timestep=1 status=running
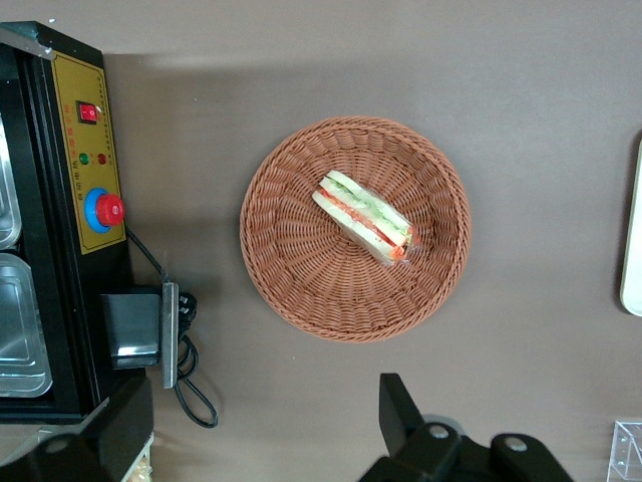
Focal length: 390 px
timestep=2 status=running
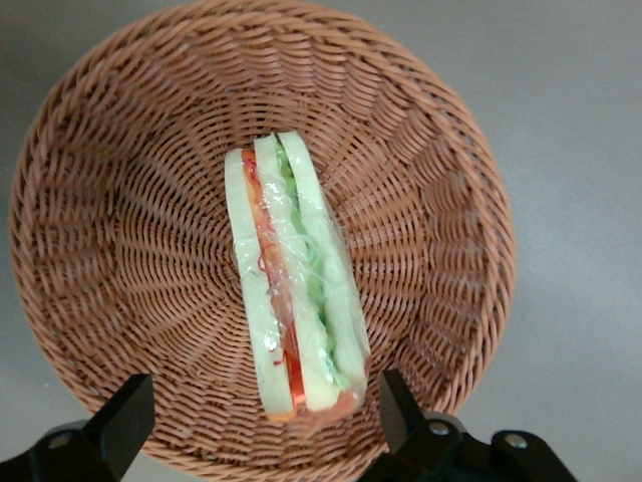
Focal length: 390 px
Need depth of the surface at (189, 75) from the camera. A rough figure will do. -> About 224 mm from the camera.
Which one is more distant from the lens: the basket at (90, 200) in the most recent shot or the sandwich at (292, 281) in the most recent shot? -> It would be the basket.
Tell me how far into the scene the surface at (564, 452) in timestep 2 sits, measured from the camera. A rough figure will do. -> Roughly 304 mm.
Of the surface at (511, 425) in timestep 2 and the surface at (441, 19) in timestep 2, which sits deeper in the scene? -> The farther one is the surface at (511, 425) in timestep 2.
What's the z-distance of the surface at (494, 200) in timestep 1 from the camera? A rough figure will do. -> The surface at (494, 200) in timestep 1 sits about 533 mm away.
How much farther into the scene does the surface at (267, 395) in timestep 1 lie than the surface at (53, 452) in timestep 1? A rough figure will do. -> By about 524 mm.
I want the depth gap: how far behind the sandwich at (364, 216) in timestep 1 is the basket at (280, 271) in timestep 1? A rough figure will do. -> Depth difference is 103 mm.
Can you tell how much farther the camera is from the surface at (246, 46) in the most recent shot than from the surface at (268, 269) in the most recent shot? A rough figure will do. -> About 34 mm.
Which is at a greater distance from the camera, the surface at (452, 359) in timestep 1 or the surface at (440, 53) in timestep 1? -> The surface at (452, 359) in timestep 1 is farther.
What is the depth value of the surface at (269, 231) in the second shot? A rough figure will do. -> Somewhere near 183 mm.
